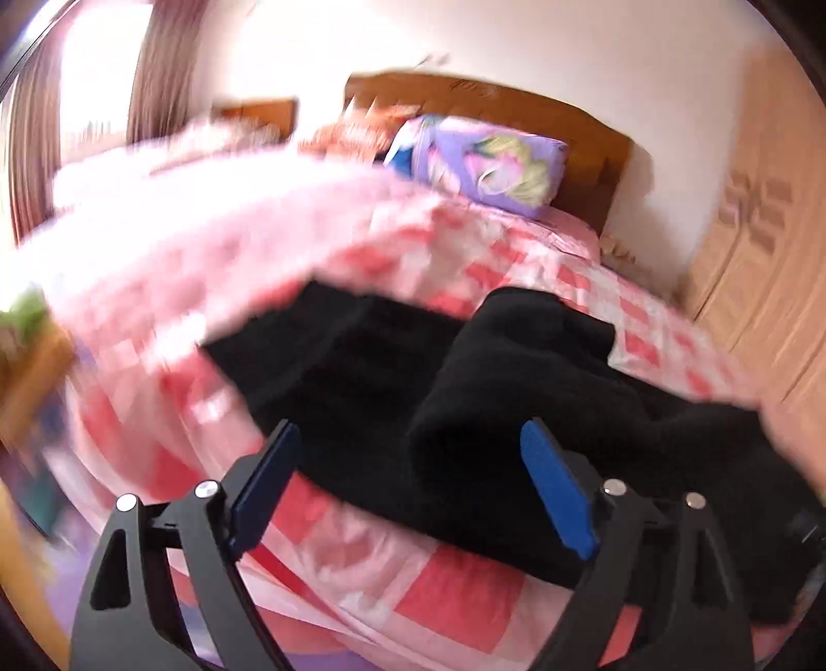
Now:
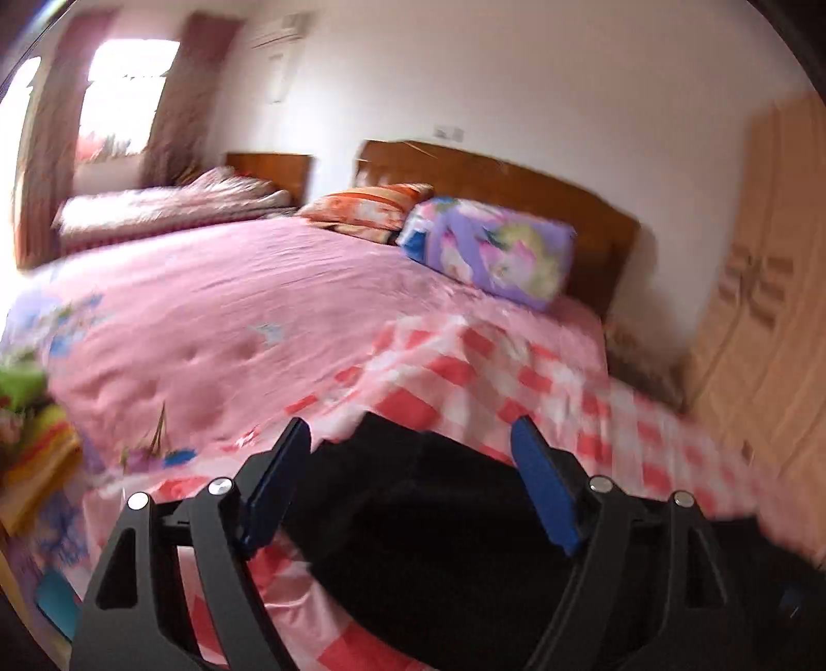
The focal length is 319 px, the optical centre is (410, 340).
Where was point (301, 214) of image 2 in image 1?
[288, 146]
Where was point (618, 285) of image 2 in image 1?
[614, 202]
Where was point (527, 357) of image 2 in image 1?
[500, 234]
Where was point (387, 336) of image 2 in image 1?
[363, 223]
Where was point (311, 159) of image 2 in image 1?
[298, 99]
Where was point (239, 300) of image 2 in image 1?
[226, 213]
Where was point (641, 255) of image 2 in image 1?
[636, 174]
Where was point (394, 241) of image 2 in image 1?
[381, 161]
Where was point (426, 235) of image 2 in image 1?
[413, 151]
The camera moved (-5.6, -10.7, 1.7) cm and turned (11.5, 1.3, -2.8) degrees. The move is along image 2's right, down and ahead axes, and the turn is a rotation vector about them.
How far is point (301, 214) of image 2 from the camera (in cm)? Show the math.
Match in image 1: (288, 146)
Lens distortion: too large to triangulate
Depth by eye ≈ 159.8 cm
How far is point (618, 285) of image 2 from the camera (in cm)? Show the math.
Match in image 1: (614, 202)
Lens distortion: too large to triangulate
Depth by eye ≈ 153.3 cm
